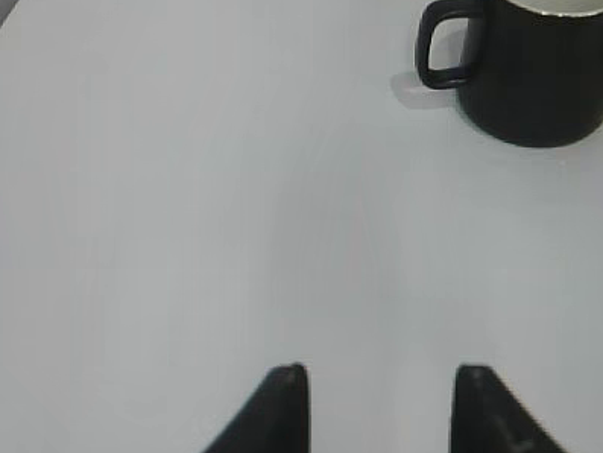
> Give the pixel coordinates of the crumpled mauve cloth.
I can't tell, because I don't see any crumpled mauve cloth.
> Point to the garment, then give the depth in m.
I don't see any garment in this image.
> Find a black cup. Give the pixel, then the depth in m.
(547, 37), 0.37 metres
